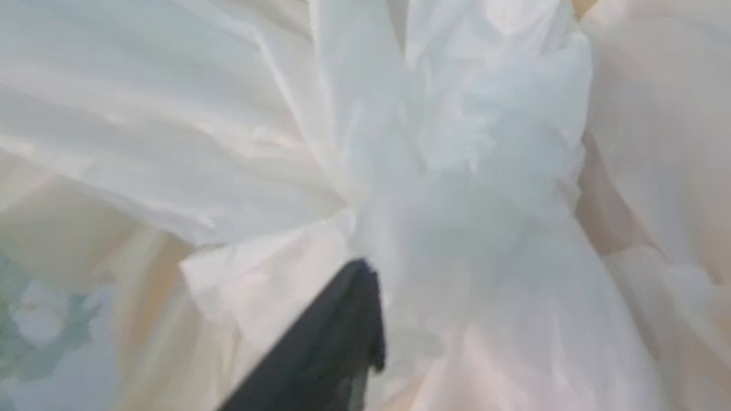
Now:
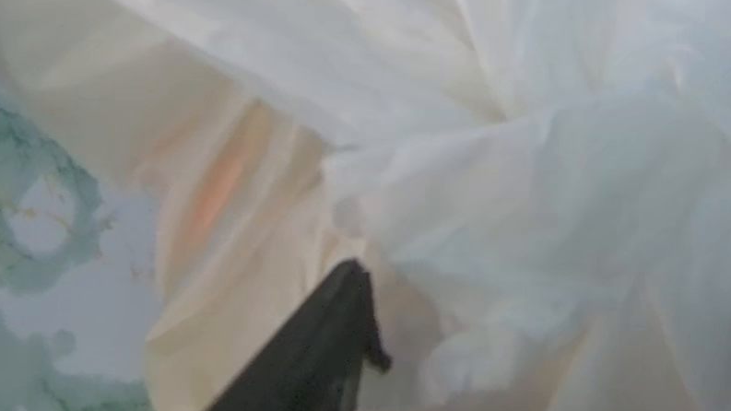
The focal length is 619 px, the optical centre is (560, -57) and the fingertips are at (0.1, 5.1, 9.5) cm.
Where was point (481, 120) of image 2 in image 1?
[320, 211]
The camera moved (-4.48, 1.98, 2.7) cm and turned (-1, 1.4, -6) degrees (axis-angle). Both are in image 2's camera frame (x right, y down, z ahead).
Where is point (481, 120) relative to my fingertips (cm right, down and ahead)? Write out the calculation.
In image 1: (320, 211)
Lens distortion: small
Without the rotation = (320, 211) rotated by (1, -1.4, 6) degrees = (278, 174)
Disparity in x = 278 - 481 = -203 px
Pixels from centre = 278 - 560 = -282 px
Depth = (focal length * move right - pixels from centre * move ahead) / disparity = (619 * (-4.48) - (-282) * 2.7) / (-203) = (-2773.12 - (-761.4)) / (-203) = -2011.72 / (-203) = 9.9 cm
Right of the camera = (x - centre x) * depth / focal length = (481 - 560) * 9.9 / 619 = -1.3 cm
Down from the camera = (y - centre y) * depth / focal length = (120 - (-57)) * 9.9 / 619 = 2.8 cm
From the fingertips = (right, down, depth) - fingertips = (-1.3, 2.8, 9.9) - (0.1, 5.1, 9.5) = (-1.4, -2.3, 0.4) cm
If I closed now, would that point be between the fingertips? no
